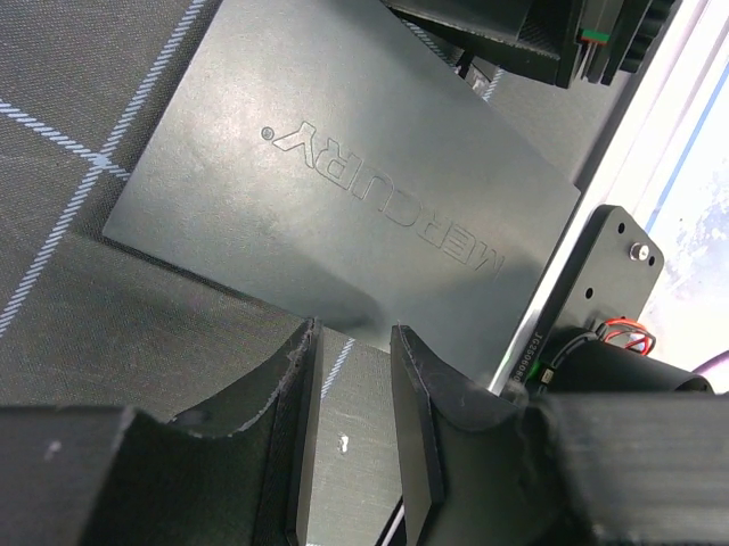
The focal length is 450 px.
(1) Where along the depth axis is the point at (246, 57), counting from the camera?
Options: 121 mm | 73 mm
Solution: 121 mm
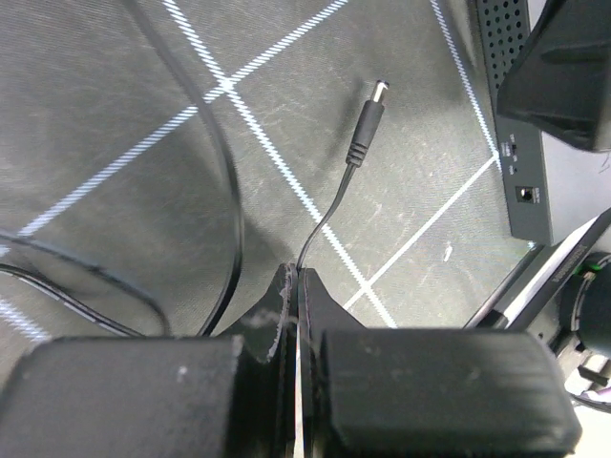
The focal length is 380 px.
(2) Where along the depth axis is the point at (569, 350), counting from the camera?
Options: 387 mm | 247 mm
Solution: 247 mm
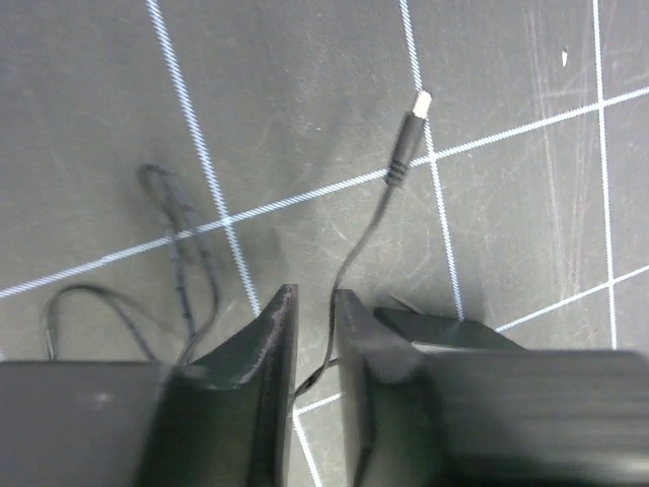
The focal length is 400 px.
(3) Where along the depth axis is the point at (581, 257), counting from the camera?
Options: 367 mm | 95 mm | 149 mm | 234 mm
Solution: 234 mm
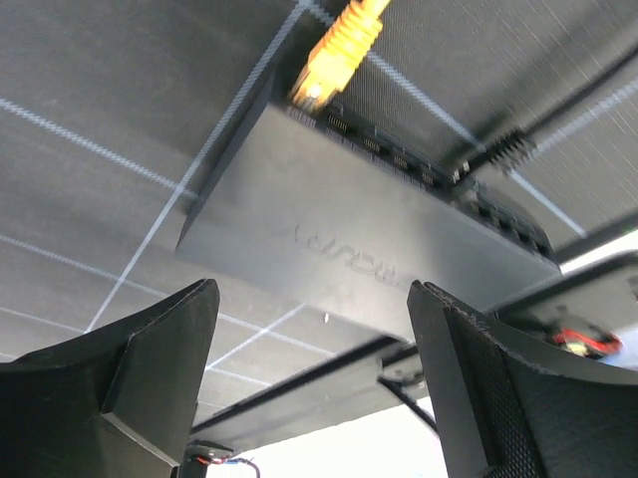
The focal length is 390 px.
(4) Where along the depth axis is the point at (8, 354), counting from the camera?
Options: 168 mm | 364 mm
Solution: 364 mm
